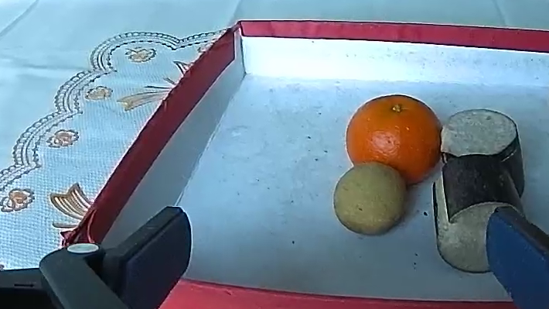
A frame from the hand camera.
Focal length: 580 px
Ignore everything else; how wide is the brown longan, in centimetres? -> Best guess: 2.9 cm.
The brown longan at (x=369, y=198) from the red tray at (x=159, y=151), distance, in centimetres? -> I'd say 9.6 cm.
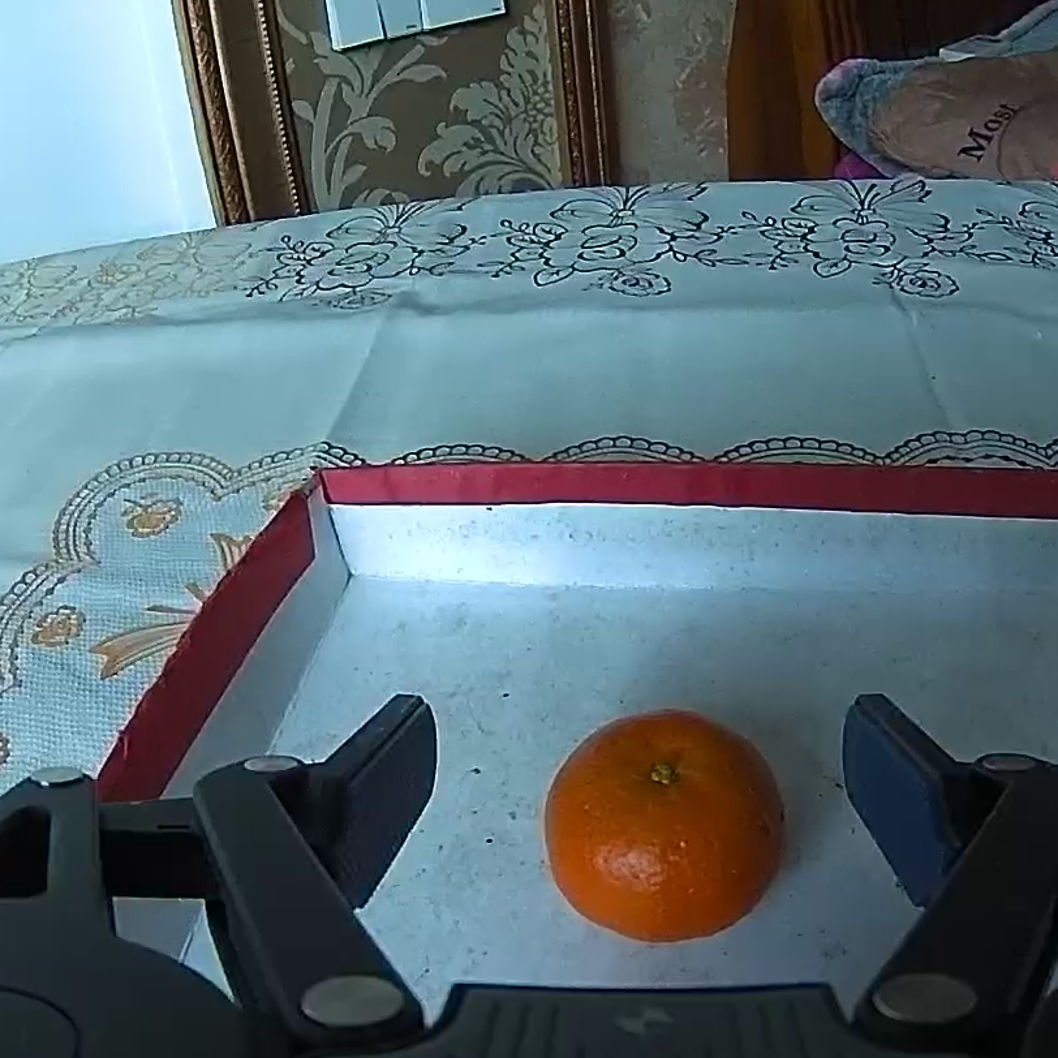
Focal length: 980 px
Ignore everything else; how wide is the orange, in centimetres? -> Best guess: 4.3 cm.
The patterned tablecloth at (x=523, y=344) from the orange at (x=666, y=826), distance, in centimetres? -> I'd say 23.9 cm.
